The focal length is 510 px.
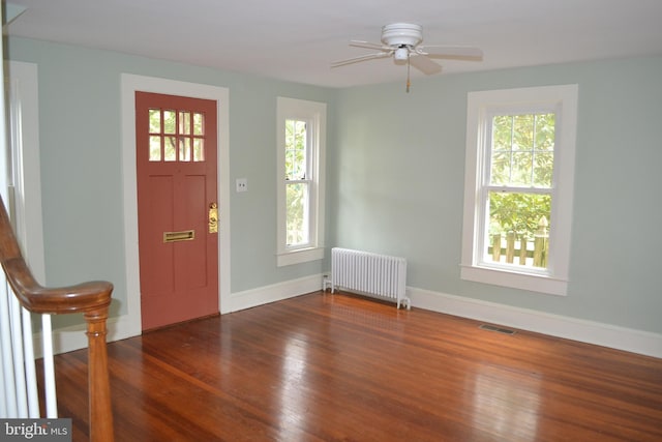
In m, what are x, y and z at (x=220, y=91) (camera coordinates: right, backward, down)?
(-1.03, -4.77, -1.20)

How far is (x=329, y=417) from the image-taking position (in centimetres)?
301

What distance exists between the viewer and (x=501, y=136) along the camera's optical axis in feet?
15.7

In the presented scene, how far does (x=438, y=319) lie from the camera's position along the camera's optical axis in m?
4.96

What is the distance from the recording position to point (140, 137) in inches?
167

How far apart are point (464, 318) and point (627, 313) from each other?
1.39 meters

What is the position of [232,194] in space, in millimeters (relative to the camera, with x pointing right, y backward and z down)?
(-963, -4988, -262)

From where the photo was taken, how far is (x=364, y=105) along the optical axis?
5.66 meters

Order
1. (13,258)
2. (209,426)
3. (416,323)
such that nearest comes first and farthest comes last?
(13,258) < (209,426) < (416,323)

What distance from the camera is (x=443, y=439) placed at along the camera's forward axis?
9.12 ft

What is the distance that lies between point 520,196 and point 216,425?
10.9ft

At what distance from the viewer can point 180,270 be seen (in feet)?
15.3

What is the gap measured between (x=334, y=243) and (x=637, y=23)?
387cm

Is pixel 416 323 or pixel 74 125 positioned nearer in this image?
pixel 74 125

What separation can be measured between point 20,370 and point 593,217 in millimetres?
4219

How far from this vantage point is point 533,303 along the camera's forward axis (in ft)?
15.2

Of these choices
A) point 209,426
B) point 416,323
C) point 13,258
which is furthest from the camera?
point 416,323

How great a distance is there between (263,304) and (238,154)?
5.15ft

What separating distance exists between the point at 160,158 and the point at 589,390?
3.73 m

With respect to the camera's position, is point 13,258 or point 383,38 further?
point 383,38

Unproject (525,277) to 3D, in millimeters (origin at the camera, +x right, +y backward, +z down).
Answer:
(1759, -4617, 513)

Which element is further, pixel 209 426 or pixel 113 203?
pixel 113 203

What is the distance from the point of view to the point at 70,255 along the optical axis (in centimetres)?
393
